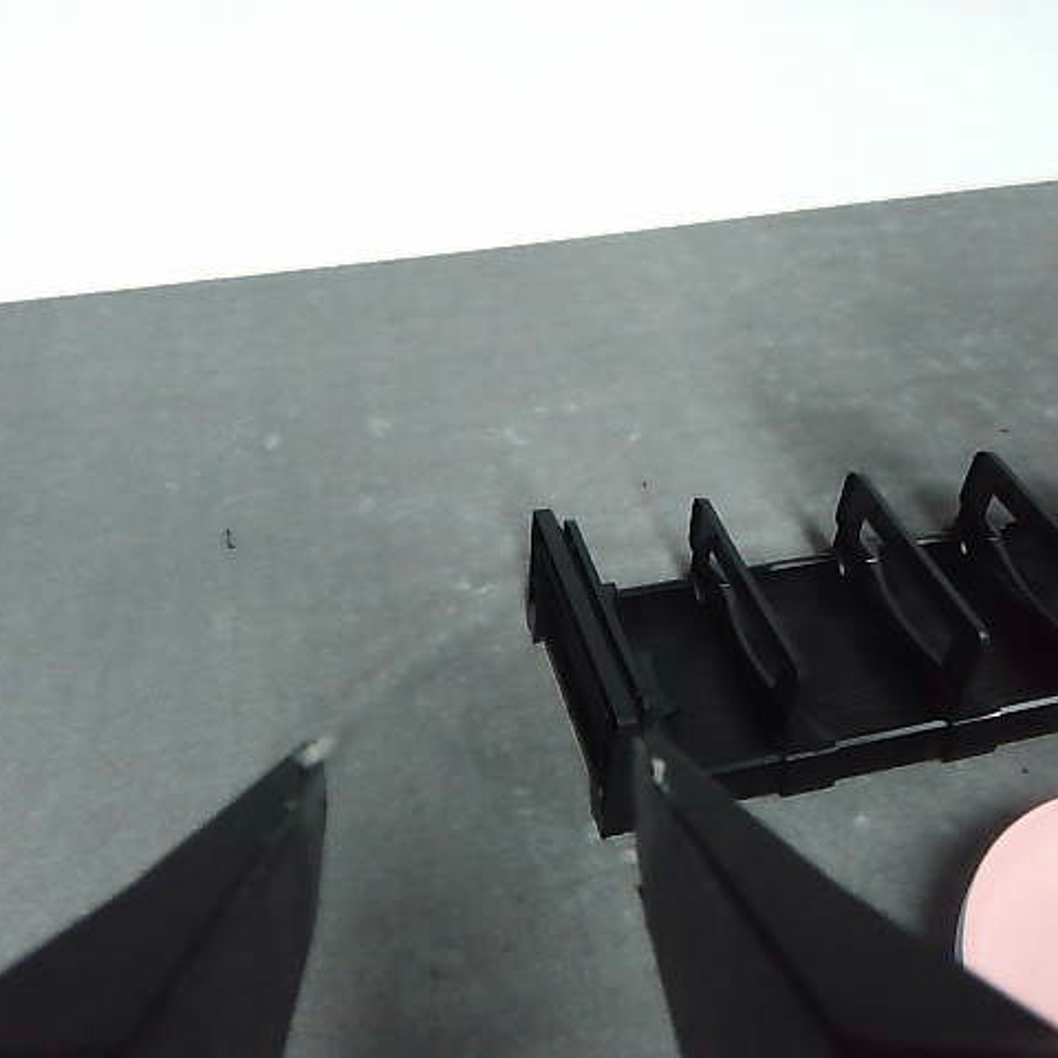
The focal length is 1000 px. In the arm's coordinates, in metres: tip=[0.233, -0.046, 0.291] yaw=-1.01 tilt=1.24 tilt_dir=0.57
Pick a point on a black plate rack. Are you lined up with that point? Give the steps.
Black plate rack: pixel (878, 651)
Spot straight below the gripper: below the picture
Error right in the picture ≈ 0.176 m
Error up in the picture ≈ 0.248 m
Picture right, in the arm's axes = (cos(yaw), sin(yaw)) = (cos(-1.01), sin(-1.01)) = (0.532, -0.847)
Picture up, in the arm's axes = (-sin(yaw), cos(yaw)) = (0.847, 0.532)
Move = error right × picture right + error up × picture up = 0.176 × (0.532, -0.847) + 0.248 × (0.847, 0.532) = (0.304, -0.017) m
New position = tip + move = (0.233, -0.046) + (0.304, -0.017) = (0.537, -0.063) m
Distance to move = √(0.304² + (-0.017)²) = 0.304 m
Lined up (within 0.02 m)? 0.304 ≥ 0.02, so no
